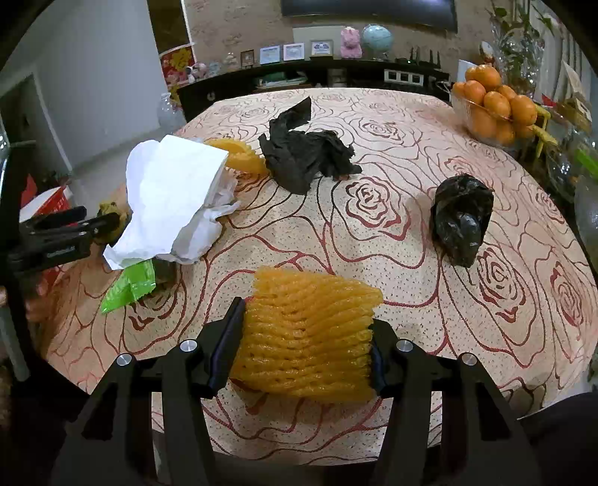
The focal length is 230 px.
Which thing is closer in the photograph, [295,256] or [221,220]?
[295,256]

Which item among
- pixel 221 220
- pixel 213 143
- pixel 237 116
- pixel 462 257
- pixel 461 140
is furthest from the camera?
pixel 237 116

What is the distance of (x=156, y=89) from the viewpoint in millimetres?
1428

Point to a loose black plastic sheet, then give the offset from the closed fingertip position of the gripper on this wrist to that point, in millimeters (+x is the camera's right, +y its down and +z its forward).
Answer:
(303, 153), offset (4, -109, 42)

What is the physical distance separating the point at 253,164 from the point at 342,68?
137.9 cm

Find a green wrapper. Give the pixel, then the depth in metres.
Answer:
(131,286), 0.115 metres

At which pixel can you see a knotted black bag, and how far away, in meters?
(462, 220), 0.114 meters

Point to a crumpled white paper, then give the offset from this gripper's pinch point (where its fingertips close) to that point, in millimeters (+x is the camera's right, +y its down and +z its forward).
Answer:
(172, 194), offset (-89, -73, 15)

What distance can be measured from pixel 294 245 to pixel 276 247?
1.3 centimetres

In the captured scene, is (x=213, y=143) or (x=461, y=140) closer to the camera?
(x=213, y=143)

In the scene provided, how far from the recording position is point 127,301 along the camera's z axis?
11.2 centimetres

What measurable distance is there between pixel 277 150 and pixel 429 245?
13.6 cm

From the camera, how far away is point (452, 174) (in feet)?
0.679

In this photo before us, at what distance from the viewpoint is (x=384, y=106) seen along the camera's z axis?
37.9cm

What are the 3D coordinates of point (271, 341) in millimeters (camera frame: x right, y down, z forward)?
(-11, 42, 95)

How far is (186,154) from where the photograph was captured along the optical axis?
0.491 ft

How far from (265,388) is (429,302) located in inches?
4.10

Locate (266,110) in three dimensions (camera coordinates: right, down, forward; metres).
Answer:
(-0.061, -0.272, 0.404)

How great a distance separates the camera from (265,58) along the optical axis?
3.353 ft

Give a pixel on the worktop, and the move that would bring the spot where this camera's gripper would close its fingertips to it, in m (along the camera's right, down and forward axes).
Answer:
[467,299], offset (0.109, -0.002, -0.013)

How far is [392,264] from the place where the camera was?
14.3 cm

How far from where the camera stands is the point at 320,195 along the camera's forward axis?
0.649 ft
